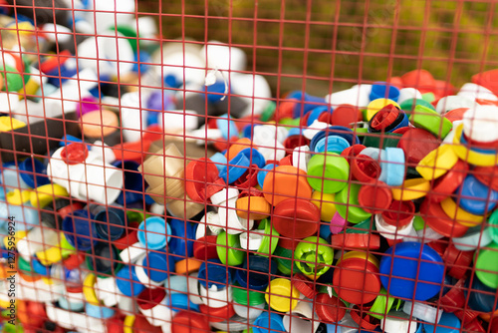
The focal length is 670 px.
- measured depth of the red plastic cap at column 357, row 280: 503 millimetres
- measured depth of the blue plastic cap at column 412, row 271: 487 millimetres
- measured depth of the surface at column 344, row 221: 502 millimetres
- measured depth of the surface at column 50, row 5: 644 millimetres
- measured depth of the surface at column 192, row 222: 557 millimetres
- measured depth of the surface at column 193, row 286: 567 millimetres
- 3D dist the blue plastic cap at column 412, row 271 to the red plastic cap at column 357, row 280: 42 millimetres
